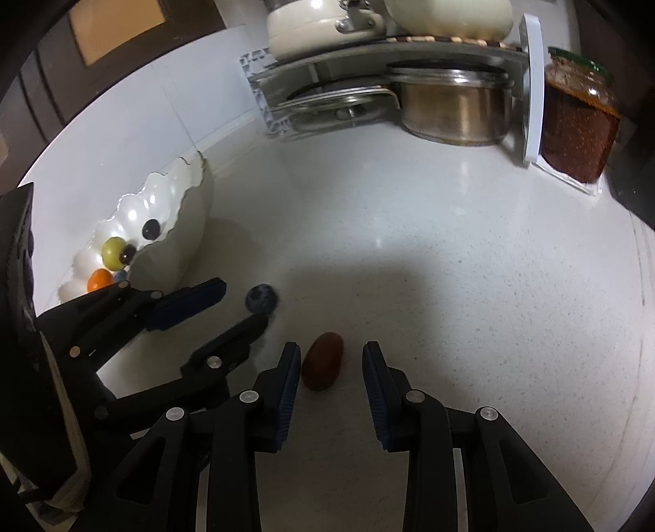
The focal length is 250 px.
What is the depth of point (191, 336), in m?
0.17
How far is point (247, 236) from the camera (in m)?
0.23
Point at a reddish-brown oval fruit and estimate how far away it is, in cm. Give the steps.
Pixel: (322, 366)
Opposite edges: (313, 391), (332, 331)
Span in pixels = √((332 − 313)² + (391 − 331)²) = 63 px
Physical span ≈ 3.3 cm
Depth = focal length × physical span / span in pixels = 250 × 3.3 / 63 = 13.1 cm
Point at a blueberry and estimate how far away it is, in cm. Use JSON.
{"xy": [262, 300], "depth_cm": 15.9}
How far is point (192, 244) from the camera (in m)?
0.19
